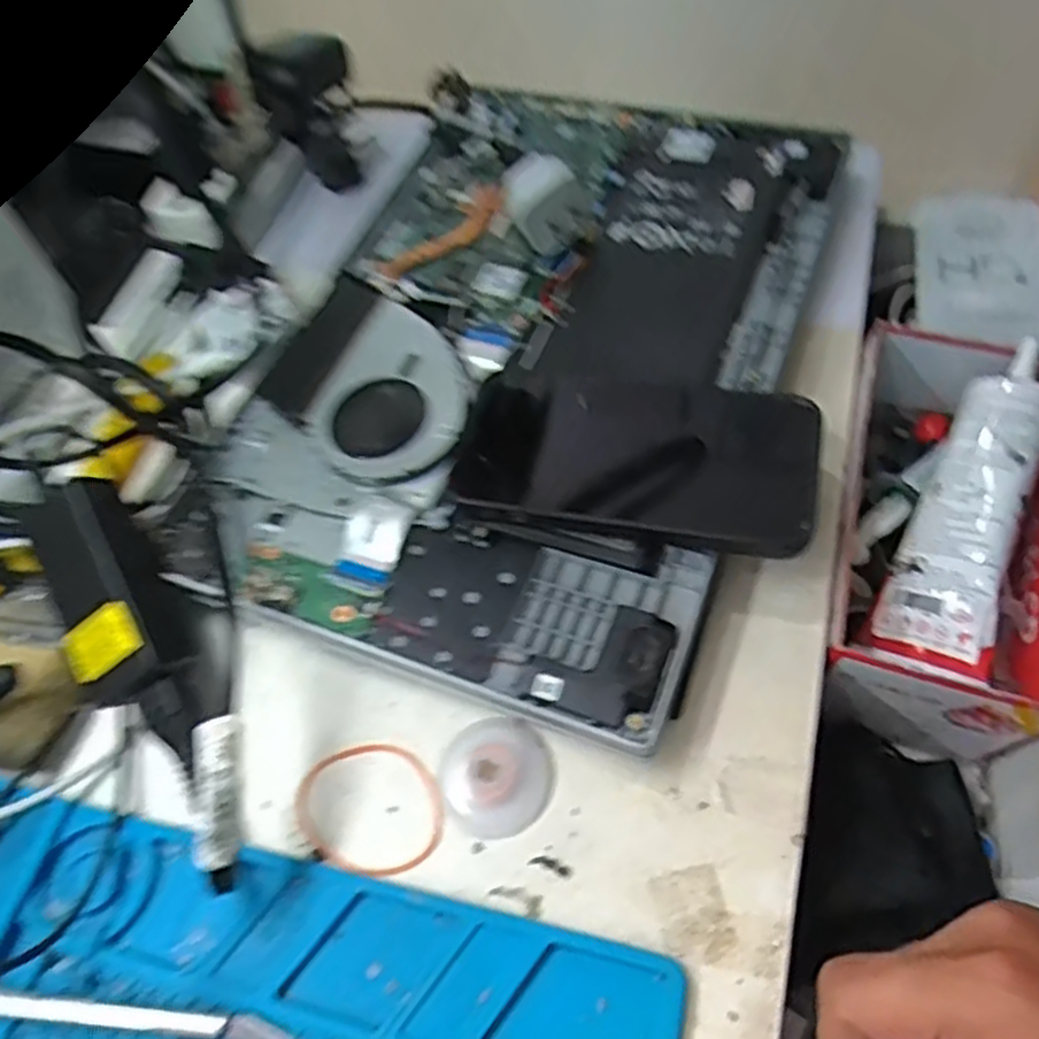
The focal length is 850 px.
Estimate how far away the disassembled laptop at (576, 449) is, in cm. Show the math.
Opposite edges: (560, 97), (564, 730)
Physical size ≈ 31.0 cm
Size in the image = √((564 − 560)² + (730 − 97)²) = 633 px
Distance from the camera = focal length × physical size ÷ size in the image = 850 × 31.0 ÷ 633 = 41.6 cm
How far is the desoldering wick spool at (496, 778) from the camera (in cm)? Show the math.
Opposite edges: (494, 716), (494, 840)
Physical size ≈ 4.7 cm
Size in the image = 840 − 716 = 124 px
Distance from the camera = focal length × physical size ÷ size in the image = 850 × 4.7 ÷ 124 = 32.2 cm
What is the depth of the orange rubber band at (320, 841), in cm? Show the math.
Opposite edges: (293, 810), (443, 810)
Physical size ≈ 5.8 cm
Size in the image = 443 − 293 = 150 px
Distance from the camera = focal length × physical size ÷ size in the image = 850 × 5.8 ÷ 150 = 32.9 cm
